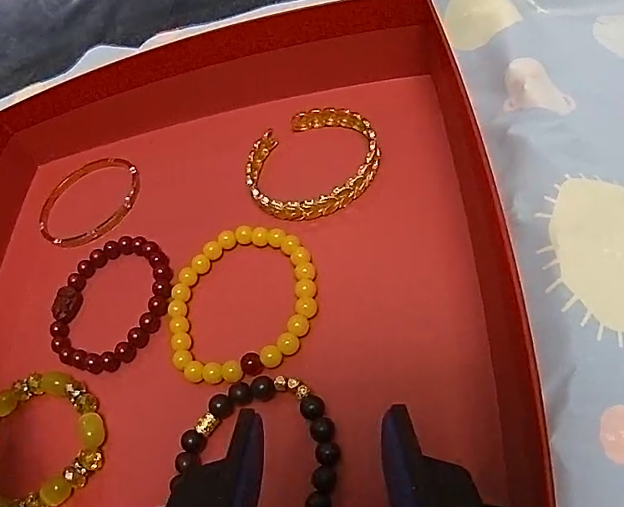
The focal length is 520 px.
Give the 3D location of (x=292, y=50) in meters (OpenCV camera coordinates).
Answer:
(-0.009, -0.096, 0.231)

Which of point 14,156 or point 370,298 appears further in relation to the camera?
point 14,156

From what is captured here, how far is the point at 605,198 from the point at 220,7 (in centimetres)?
68.9

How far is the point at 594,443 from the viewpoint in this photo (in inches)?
5.15

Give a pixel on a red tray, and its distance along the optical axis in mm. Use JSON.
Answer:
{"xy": [509, 271], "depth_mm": 121}

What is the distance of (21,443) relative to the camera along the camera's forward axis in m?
0.182

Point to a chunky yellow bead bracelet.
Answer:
(92, 430)

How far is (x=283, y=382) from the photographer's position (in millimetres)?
166

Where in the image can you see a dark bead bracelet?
(326,447)

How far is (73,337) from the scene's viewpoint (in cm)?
20.5

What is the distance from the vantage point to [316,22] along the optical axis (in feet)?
0.718

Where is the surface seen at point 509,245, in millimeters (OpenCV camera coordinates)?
(49, -2, 123)

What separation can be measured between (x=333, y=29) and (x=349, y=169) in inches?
2.66

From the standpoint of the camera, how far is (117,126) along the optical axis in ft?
0.869

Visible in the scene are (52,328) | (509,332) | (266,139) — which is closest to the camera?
(509,332)

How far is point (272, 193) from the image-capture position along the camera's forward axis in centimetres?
22.0

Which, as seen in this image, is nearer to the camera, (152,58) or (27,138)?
(152,58)

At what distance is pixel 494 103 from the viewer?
0.206m

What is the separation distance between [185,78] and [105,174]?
0.067m
